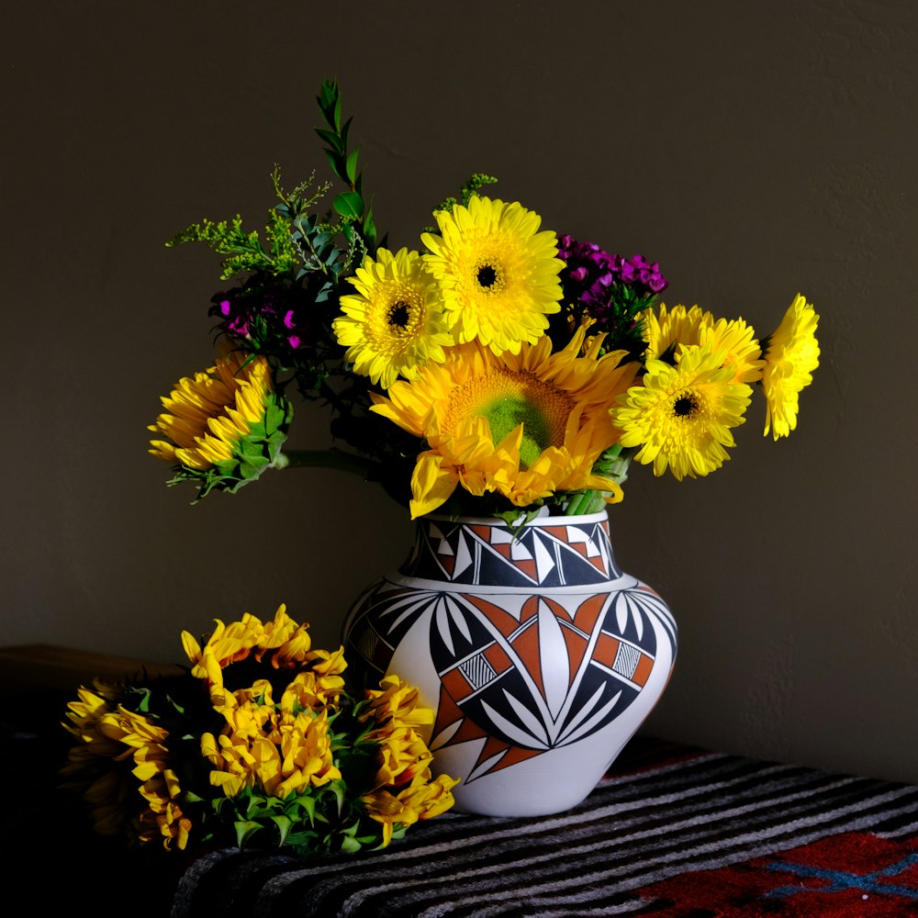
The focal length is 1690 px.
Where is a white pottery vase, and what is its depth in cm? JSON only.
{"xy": [518, 654], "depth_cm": 116.4}
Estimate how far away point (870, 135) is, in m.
1.346
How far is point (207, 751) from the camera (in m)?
1.081
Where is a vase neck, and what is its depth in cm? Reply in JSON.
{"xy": [513, 553], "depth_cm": 119.9}
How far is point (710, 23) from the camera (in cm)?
140.6
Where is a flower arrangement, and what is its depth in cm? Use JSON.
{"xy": [466, 355], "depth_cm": 117.6}
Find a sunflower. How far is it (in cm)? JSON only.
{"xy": [510, 420], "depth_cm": 118.0}
